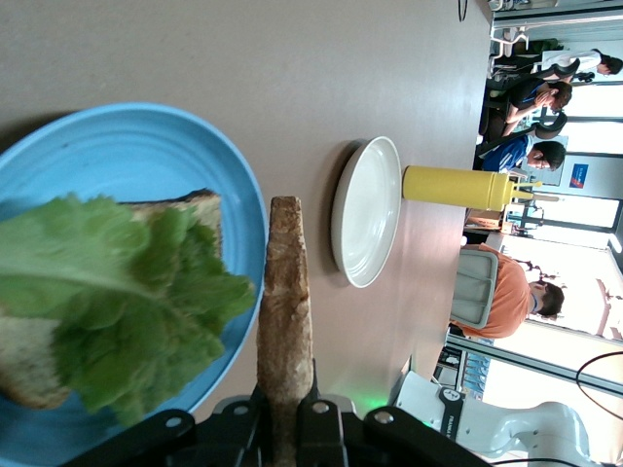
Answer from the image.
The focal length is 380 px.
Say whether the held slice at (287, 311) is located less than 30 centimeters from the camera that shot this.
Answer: Yes.
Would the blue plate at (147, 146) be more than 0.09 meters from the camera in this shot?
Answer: Yes.
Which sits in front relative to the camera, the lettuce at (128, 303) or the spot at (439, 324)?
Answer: The lettuce at (128, 303), I think.
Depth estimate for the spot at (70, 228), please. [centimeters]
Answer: It's 15.1 centimeters away.
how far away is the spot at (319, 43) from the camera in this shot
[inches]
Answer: About 14.2 inches from the camera.
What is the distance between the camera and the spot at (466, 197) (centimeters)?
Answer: Maybe 60.8 centimeters.
